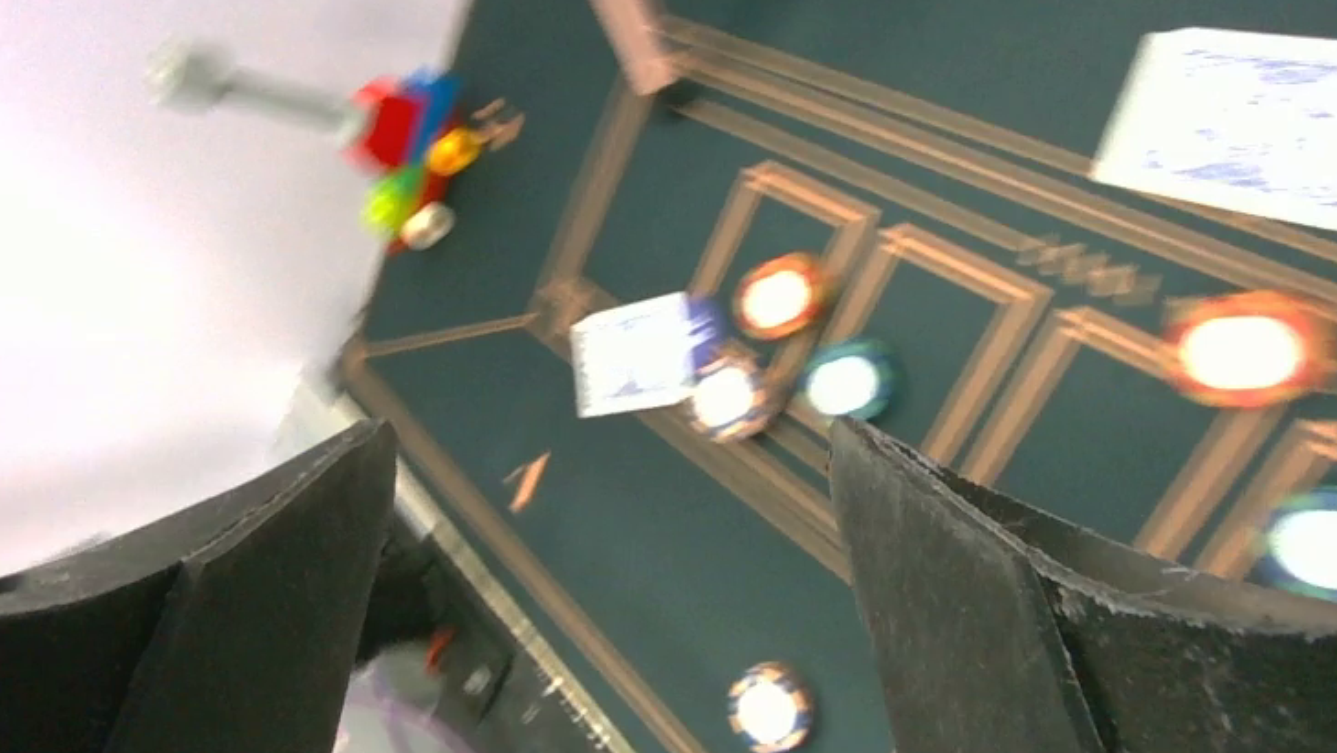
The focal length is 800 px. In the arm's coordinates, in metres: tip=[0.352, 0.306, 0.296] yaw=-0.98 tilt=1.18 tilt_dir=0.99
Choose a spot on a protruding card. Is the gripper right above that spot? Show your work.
Protruding card: at (1242, 123)
Spot straight below the gripper: (1042, 492)
Gap right in the picture ≈ 0.090 m
Gap up in the picture ≈ 0.138 m
Picture right, in the arm's axes = (cos(yaw), sin(yaw)) = (cos(-0.98), sin(-0.98)) = (0.557, -0.830)
Picture up, in the arm's axes = (-sin(yaw), cos(yaw)) = (0.830, 0.557)
Move = gap right × picture right + gap up × picture up = 0.090 × (0.557, -0.830) + 0.138 × (0.830, 0.557) = (0.165, 0.002) m
New position = tip + move = (0.352, 0.306) + (0.165, 0.002) = (0.517, 0.308) m
Length of the move = √(0.165² + 0.002²) = 0.165 m
Lined up (within 0.02 m)? 0.165 ≥ 0.02, so no
